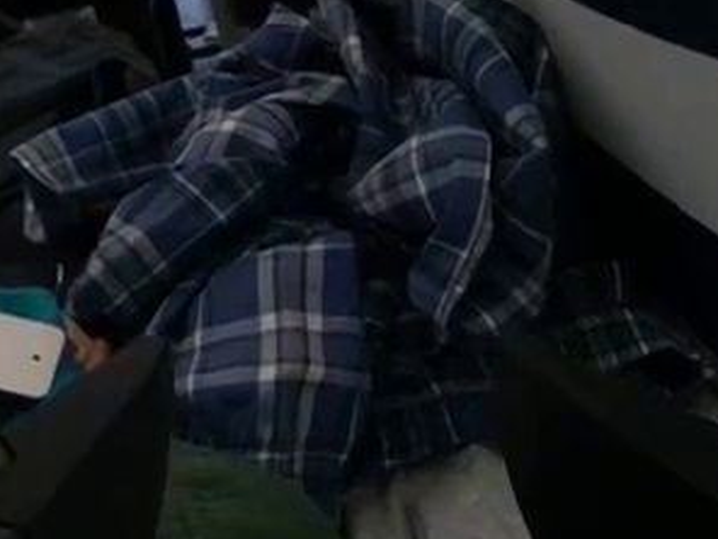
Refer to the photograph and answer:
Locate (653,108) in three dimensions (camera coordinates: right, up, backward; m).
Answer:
(0.095, 0.053, -0.270)

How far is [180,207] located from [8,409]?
9.1cm

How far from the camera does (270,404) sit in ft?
0.84

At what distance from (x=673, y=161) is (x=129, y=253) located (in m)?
0.19

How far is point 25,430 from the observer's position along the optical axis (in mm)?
72

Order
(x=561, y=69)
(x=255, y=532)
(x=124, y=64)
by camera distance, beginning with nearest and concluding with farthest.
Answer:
1. (x=255, y=532)
2. (x=561, y=69)
3. (x=124, y=64)

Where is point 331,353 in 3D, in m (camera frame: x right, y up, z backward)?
(-0.010, -0.028, -0.267)

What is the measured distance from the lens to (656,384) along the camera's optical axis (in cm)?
31.5

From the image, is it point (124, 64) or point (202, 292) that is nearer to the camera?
point (202, 292)

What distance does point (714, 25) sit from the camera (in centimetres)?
22.4

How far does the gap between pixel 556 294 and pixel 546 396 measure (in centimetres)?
23.4

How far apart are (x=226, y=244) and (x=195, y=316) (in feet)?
0.10

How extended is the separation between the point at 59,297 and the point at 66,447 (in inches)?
9.93

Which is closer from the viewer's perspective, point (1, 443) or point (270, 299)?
point (1, 443)

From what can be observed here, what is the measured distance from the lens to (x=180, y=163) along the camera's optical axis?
0.30 m

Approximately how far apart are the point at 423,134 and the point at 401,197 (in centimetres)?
2.4

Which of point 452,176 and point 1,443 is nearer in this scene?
point 1,443

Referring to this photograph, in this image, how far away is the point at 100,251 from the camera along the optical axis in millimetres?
278

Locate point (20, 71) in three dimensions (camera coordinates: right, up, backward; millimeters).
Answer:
(-272, 159, -596)

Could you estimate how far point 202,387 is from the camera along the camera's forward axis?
25.9 centimetres

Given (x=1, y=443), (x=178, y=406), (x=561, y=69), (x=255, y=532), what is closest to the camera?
(x=1, y=443)

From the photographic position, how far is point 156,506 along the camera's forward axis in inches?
3.74

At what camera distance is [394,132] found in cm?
32.8
